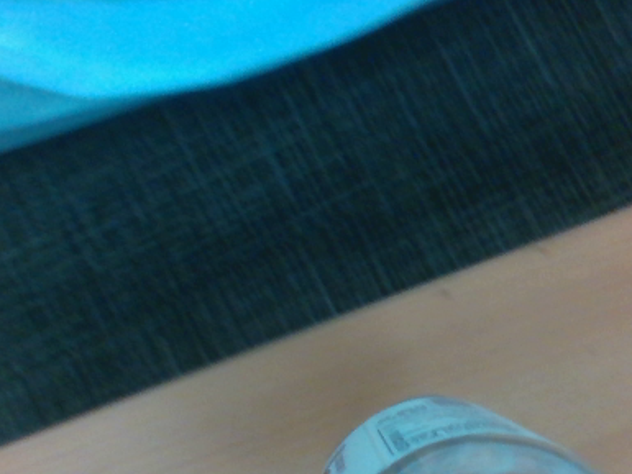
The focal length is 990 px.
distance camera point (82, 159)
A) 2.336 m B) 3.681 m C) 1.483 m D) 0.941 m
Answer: D
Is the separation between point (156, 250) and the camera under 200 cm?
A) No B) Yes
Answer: B
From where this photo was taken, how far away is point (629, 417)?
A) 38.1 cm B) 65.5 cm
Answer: A
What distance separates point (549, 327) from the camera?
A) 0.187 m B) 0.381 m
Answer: B
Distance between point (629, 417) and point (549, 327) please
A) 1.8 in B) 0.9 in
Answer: A
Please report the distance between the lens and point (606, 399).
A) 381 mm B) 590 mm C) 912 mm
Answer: A
